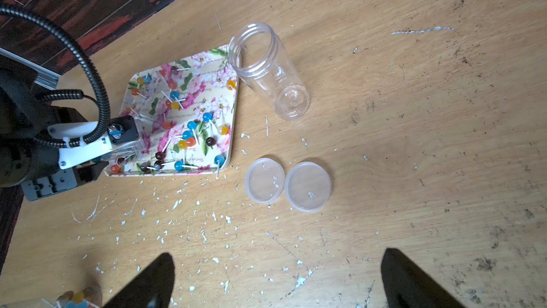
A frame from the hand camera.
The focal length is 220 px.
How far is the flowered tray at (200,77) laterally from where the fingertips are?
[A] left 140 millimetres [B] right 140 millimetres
A
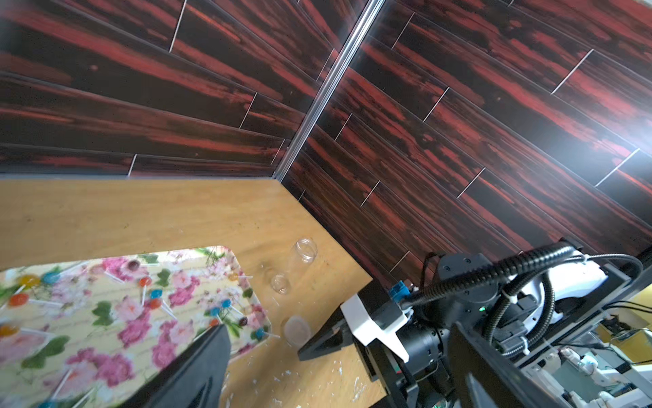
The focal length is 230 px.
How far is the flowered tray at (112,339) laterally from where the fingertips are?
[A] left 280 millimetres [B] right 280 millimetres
A
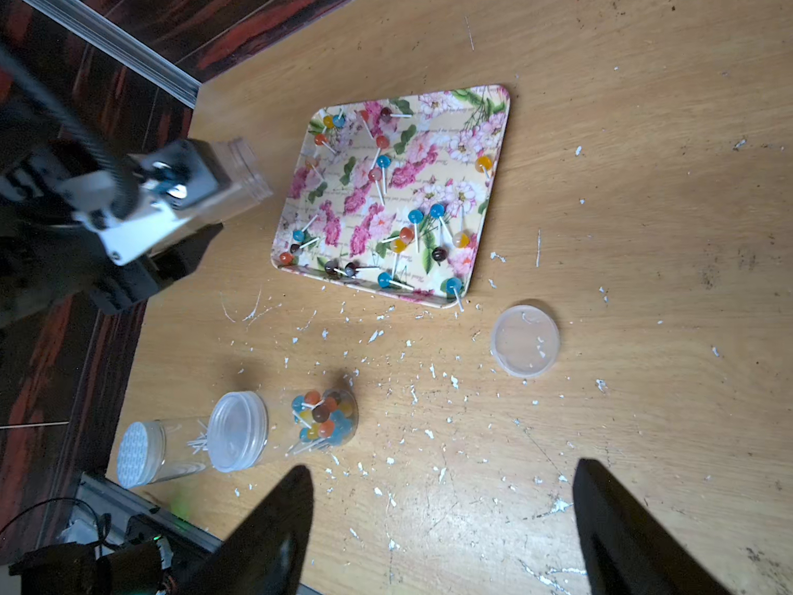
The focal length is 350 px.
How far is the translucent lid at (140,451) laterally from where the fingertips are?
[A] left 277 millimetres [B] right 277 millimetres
A
